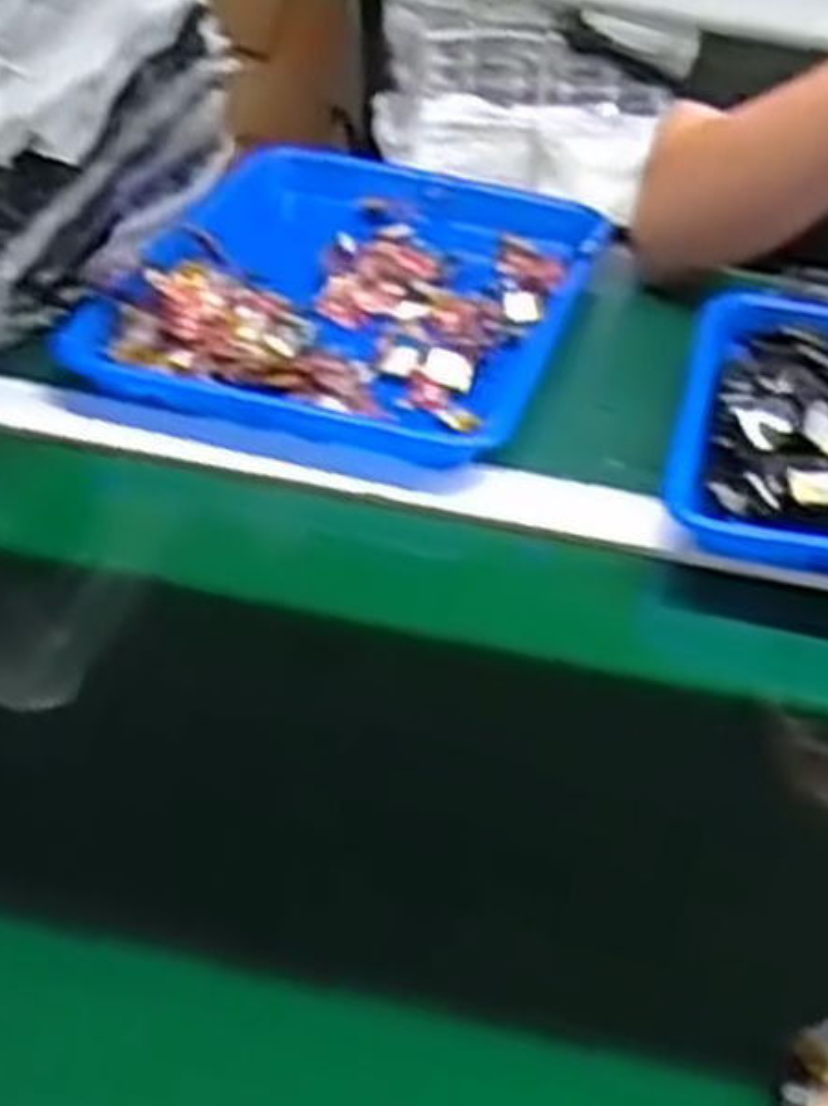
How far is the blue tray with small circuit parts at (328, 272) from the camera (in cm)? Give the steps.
Endpoints: (61, 324), (521, 422)
True size ≈ 28.5 cm
Size in the image = √((521 - 61)² + (422 - 324)²) = 470 px
Focal length ≈ 1460 px
Distance = focal length × true size / size in the image = 1460 × 28.5 / 470 = 88.5 cm
